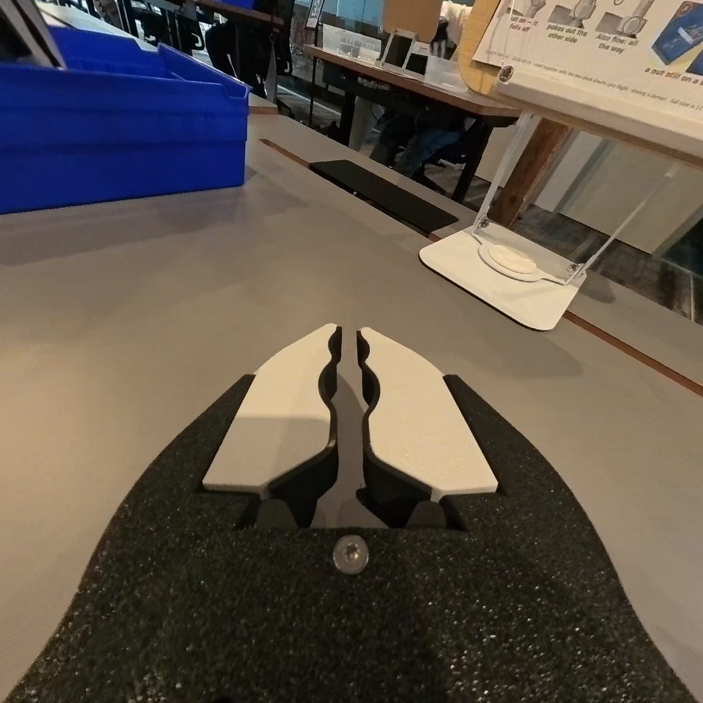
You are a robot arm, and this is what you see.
camera-to-surface at column 616, row 299 distance: 0.38 m.
distance the surface at column 194, row 463 to the surface at column 216, row 104: 0.38 m.
proximity winner the surface at column 445, row 54 vs the surface at column 466, row 290: The surface at column 466, row 290.
the surface at column 216, row 104 distance to camera: 0.31 m.
the surface at column 303, row 7 depth value: 4.01 m.
